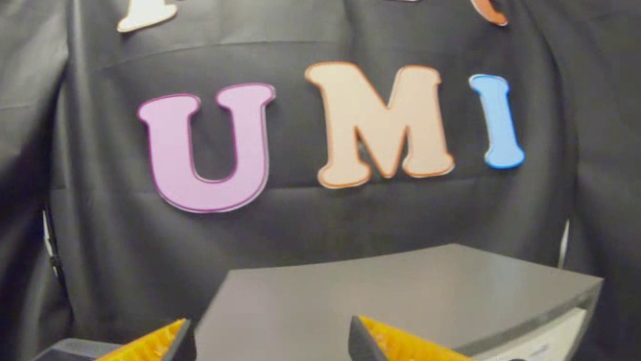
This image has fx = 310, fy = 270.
Operator: Can you tell how far the surface at (93, 133) is from the camera? Answer in cm. Reply in plain English.
Robot: Seen from the camera, the surface at (93, 133) lies at a depth of 47.0cm.
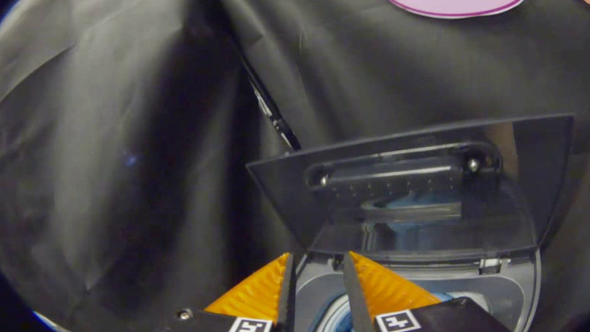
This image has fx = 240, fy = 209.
Operator: Can you tell how far the surface at (280, 321) is from the camera? Answer in cm. Reply in plain English.
Robot: Seen from the camera, the surface at (280, 321) lies at a depth of 7.8cm.
